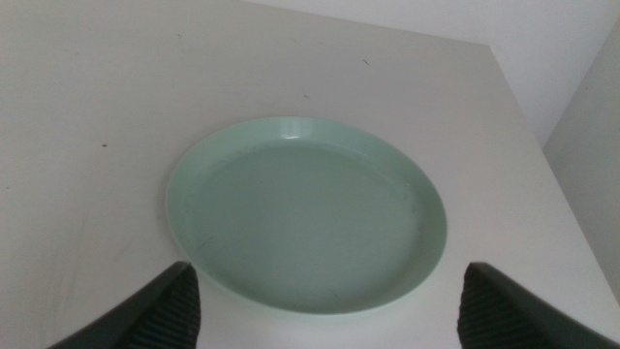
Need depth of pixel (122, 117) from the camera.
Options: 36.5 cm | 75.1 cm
36.5 cm
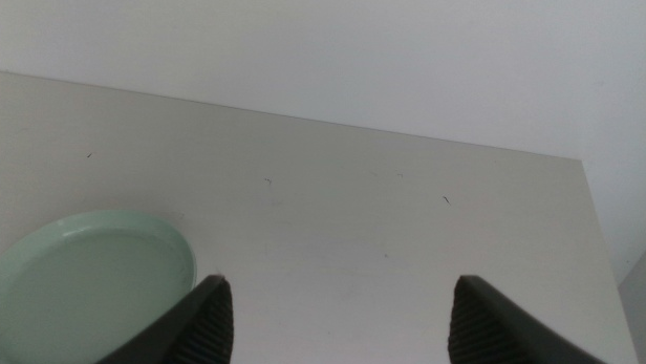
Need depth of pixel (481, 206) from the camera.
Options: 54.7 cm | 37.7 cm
54.7 cm
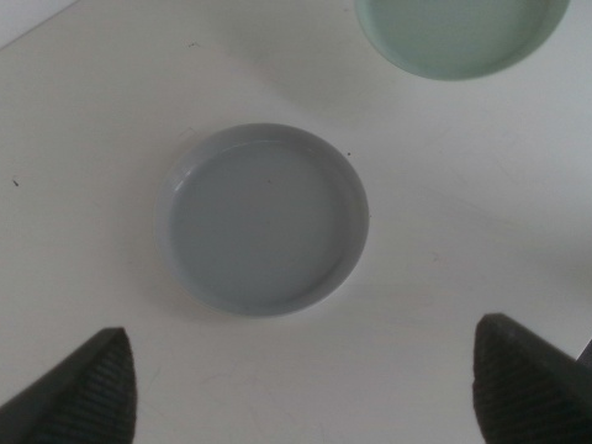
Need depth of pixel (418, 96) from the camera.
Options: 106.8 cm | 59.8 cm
59.8 cm
